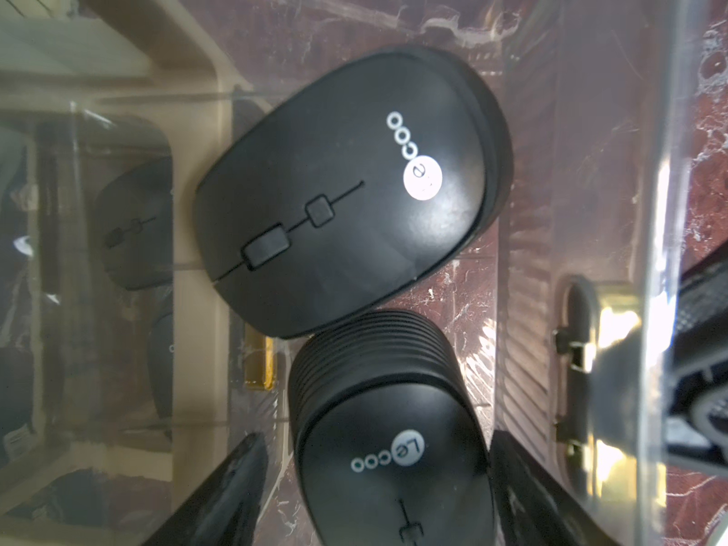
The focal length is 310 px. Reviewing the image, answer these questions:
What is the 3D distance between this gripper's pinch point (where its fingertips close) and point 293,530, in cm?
27.7

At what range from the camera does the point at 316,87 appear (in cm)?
7.6

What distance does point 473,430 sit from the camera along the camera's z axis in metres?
0.08

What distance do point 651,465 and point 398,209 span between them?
7.3cm

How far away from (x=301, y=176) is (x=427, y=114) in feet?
0.12

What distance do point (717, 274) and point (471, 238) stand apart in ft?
0.17

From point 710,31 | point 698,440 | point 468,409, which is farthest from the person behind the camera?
point 710,31

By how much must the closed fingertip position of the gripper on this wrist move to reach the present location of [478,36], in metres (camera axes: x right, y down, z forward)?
(0.091, -0.233, 0.152)

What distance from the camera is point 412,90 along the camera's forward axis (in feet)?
0.24

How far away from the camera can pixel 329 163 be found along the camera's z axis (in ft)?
0.26

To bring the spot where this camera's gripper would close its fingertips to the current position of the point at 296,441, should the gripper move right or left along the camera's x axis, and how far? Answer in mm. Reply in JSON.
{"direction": "left", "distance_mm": 22}

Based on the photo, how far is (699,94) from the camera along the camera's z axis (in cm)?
23.3

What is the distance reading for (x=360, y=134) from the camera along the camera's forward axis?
76 mm

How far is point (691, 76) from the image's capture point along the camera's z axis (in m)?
0.23

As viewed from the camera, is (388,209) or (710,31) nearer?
(388,209)

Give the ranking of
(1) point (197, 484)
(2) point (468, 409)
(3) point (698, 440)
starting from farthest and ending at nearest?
(1) point (197, 484) > (2) point (468, 409) > (3) point (698, 440)

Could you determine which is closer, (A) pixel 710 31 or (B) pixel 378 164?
(B) pixel 378 164

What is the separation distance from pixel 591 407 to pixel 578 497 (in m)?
0.02

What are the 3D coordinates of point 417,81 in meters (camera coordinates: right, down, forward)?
(0.013, -0.044, 0.074)

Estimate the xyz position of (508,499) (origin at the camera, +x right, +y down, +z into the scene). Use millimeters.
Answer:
(39, 57, 81)

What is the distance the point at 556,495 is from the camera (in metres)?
0.07

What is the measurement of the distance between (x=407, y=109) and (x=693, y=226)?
31.0 cm

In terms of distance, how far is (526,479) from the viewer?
7.2 cm

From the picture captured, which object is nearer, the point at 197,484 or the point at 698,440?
the point at 698,440

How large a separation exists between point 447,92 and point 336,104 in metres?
0.03

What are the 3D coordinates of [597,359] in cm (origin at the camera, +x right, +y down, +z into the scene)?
(4.8, 1.7, 6.1)

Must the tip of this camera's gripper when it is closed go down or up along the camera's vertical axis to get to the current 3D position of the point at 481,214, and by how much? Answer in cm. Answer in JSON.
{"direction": "up", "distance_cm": 6.5}
